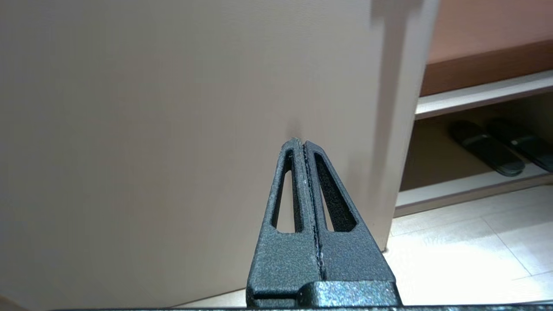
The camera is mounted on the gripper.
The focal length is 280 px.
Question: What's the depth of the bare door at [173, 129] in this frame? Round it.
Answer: 0.43 metres

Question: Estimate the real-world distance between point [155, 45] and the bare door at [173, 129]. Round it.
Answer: 0.13 metres

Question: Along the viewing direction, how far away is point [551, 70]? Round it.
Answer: 0.67 metres

